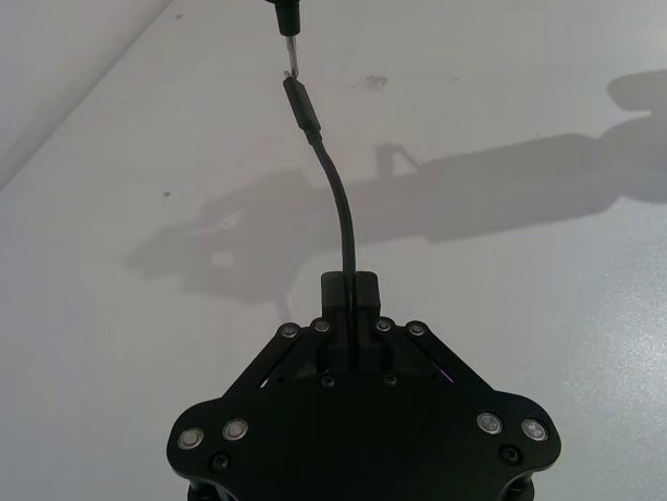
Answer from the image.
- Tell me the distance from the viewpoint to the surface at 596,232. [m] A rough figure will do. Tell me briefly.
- The surface at 596,232 has a depth from the camera of 0.23 m.
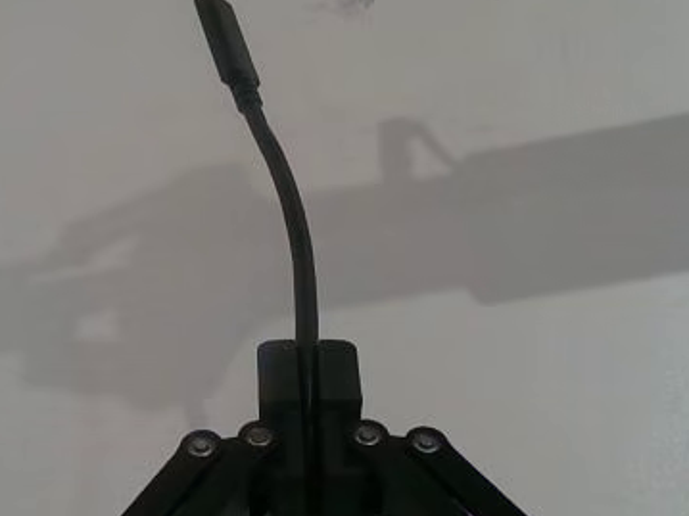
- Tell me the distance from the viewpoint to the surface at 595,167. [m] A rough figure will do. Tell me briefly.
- The surface at 595,167 has a depth from the camera of 0.28 m.
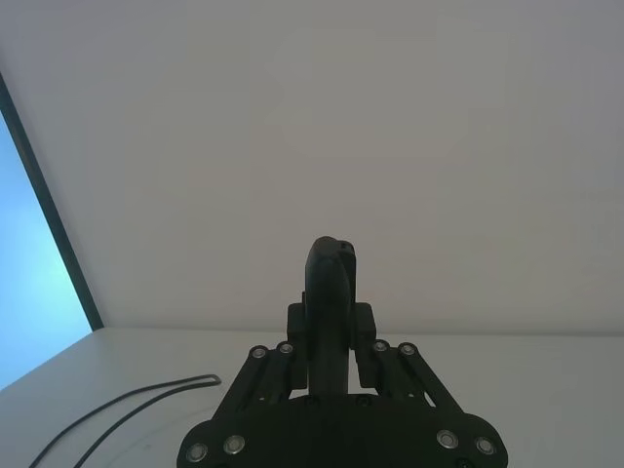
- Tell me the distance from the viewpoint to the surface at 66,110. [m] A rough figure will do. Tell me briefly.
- The surface at 66,110 has a depth from the camera of 0.65 m.
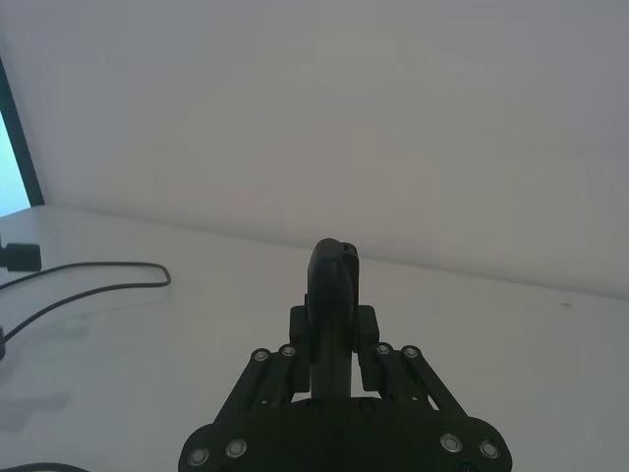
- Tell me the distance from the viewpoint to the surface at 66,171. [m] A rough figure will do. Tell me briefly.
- The surface at 66,171 has a depth from the camera of 0.72 m.
